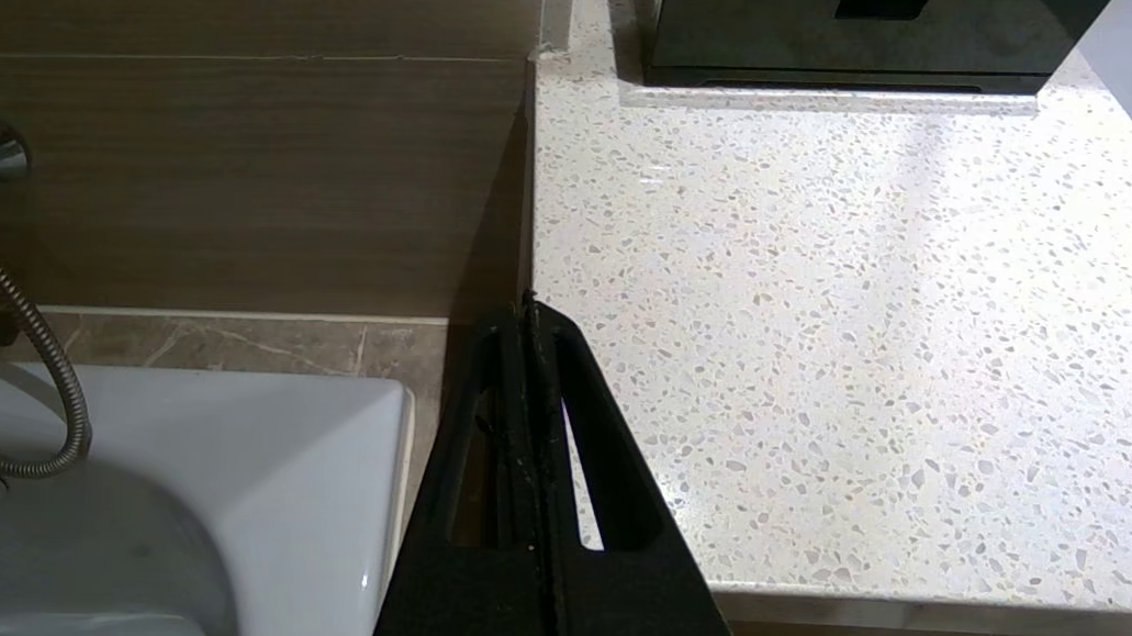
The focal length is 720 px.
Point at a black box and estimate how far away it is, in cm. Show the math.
Pixel: (796, 23)
Edge pixels: (656, 26), (1088, 26)
Apparent span = 1088 - 656 = 432 px
Physical span ~ 21.5 cm
Distance = focal length * physical span / apparent span = 720 * 21.5 / 432 = 35.8 cm
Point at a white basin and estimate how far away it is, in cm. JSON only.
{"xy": [177, 567], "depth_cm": 59.1}
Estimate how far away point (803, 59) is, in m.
0.381
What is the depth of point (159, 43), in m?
0.423
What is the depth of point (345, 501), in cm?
50.9
